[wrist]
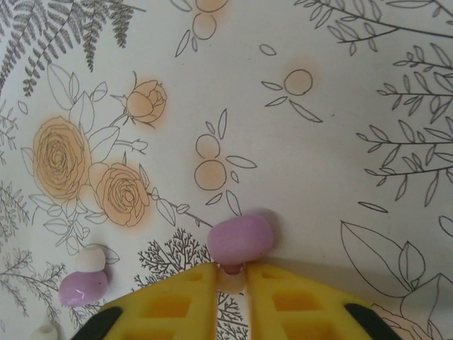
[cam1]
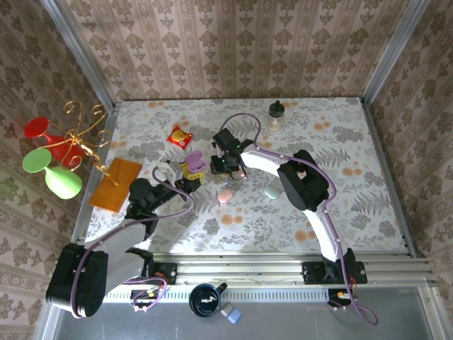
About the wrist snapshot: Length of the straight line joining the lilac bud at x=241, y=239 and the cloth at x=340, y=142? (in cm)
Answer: 4.2 cm
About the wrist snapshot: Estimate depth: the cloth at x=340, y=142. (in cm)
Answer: 8.1 cm
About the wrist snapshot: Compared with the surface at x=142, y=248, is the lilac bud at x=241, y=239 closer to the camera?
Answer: Yes
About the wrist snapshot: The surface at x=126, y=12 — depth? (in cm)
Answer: 10.8 cm
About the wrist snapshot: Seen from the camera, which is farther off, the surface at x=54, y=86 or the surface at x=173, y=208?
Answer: The surface at x=54, y=86
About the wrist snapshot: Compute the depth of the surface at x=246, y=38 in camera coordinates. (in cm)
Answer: 9.0 cm
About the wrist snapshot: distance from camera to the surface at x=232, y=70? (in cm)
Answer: 9.3 cm
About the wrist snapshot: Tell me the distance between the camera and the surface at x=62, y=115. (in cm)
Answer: 12.7 cm
